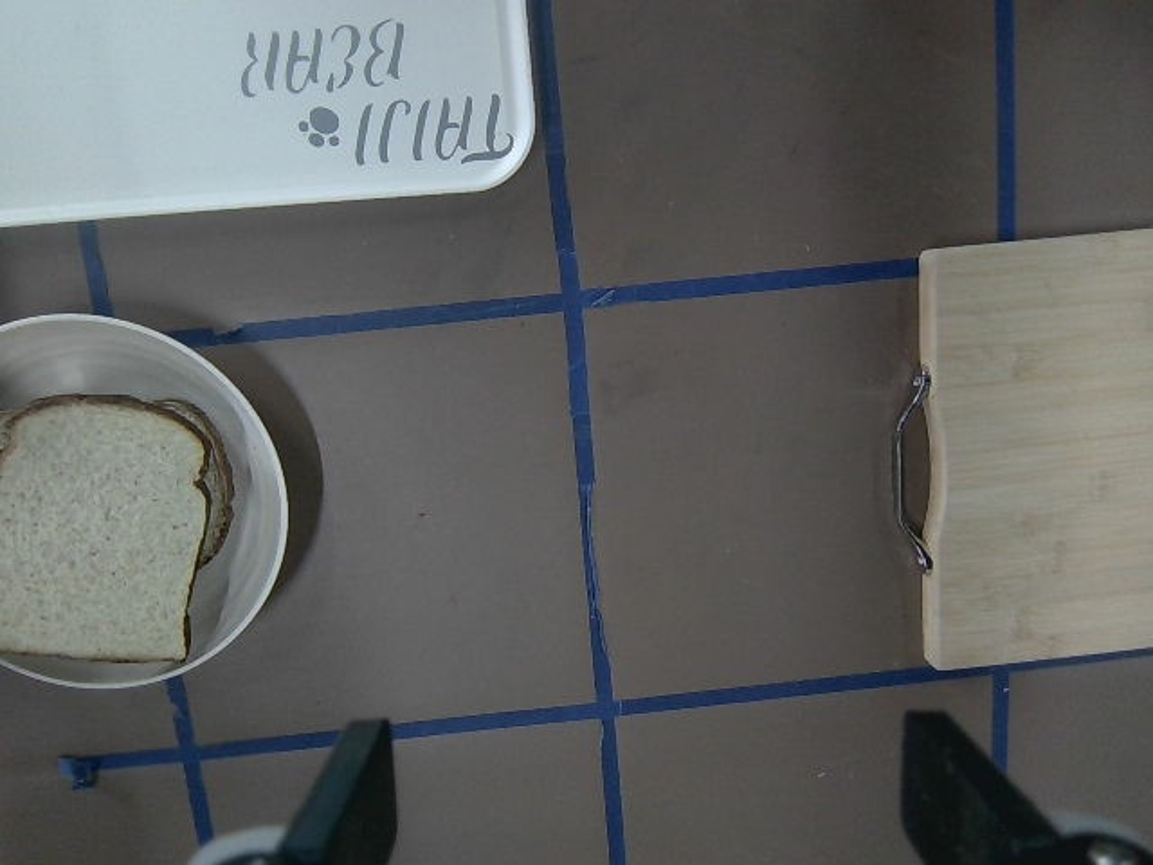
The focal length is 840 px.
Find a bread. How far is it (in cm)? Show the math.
Position in the image: (105, 509)
Edge pixels: (111, 397), (111, 658)
Size in the image = 658 − 397 = 261 px
True size ≈ 13.5 cm
Distance = focal length × true size ÷ size in the image = 840 × 13.5 ÷ 261 = 43.4 cm
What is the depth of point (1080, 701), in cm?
50.5
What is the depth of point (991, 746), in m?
0.51
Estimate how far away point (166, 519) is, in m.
0.42
